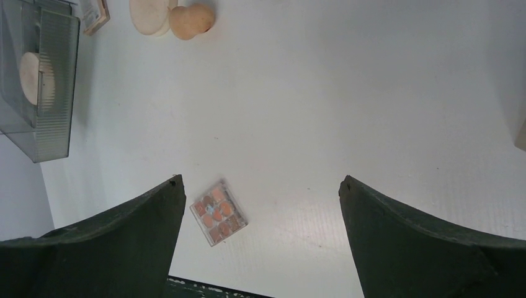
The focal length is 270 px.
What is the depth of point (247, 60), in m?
0.31
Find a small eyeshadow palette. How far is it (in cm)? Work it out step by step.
Position in the image: (221, 220)
Edge pixels: (205, 192), (229, 235)
Span in pixels = sqrt((229 - 205)^2 + (235 - 192)^2) = 49 px
True span ≈ 6.5 cm
Distance from the camera = focal length * true span / span in pixels = 270 * 6.5 / 49 = 35.8 cm
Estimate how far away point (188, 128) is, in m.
0.37
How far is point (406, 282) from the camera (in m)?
0.08
